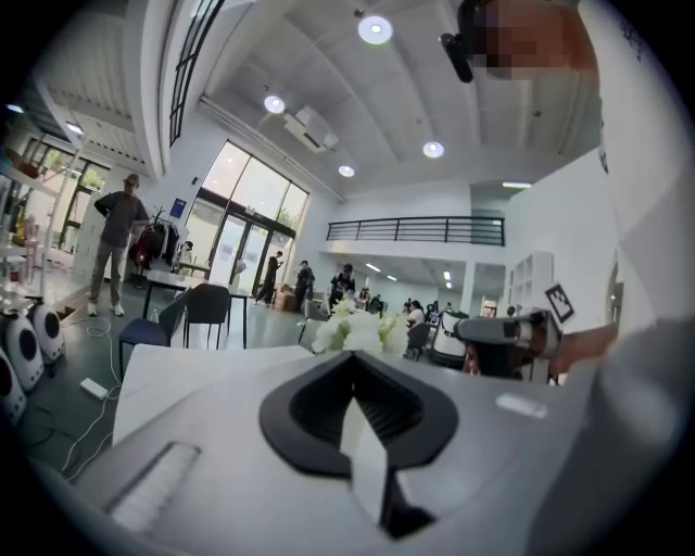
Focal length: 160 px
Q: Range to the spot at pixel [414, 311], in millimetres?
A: 3338 millimetres
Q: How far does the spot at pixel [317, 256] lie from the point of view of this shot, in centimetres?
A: 633.5 centimetres
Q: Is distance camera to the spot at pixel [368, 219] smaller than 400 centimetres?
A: no
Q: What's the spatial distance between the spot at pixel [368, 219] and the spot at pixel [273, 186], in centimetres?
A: 346.2 centimetres
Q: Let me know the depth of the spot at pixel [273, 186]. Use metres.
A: 4.781 metres
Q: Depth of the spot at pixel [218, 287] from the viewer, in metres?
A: 1.322 metres
